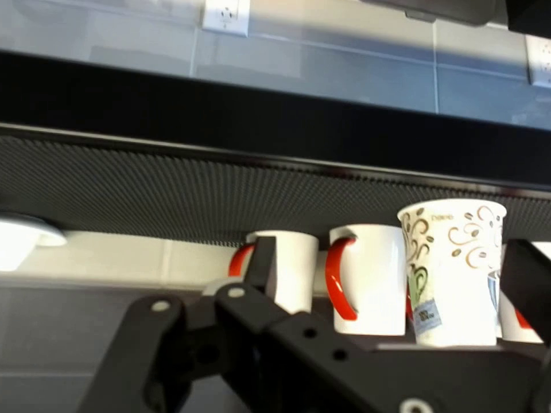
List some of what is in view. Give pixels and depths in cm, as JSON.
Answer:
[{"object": "cup", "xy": [457, 287], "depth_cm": 30.5}]

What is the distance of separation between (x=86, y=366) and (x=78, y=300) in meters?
0.078

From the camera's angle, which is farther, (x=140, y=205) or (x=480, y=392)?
(x=140, y=205)

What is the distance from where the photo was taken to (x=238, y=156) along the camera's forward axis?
262mm

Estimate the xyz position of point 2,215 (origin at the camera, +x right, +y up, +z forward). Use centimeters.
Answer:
(-26.7, -0.9, 43.7)

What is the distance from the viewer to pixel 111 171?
0.986 feet

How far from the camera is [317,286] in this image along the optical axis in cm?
55.3

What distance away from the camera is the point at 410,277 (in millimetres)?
337

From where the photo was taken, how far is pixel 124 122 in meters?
0.254

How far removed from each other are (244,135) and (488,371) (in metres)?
0.205

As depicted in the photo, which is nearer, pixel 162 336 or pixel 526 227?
pixel 162 336

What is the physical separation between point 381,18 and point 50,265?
2.077 feet

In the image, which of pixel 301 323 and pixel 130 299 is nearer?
pixel 301 323

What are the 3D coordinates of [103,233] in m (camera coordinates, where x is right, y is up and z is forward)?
(-0.212, -0.033, 0.542)

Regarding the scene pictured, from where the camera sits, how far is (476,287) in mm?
303

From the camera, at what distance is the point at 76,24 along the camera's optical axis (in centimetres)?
62.7

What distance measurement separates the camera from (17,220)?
447 mm
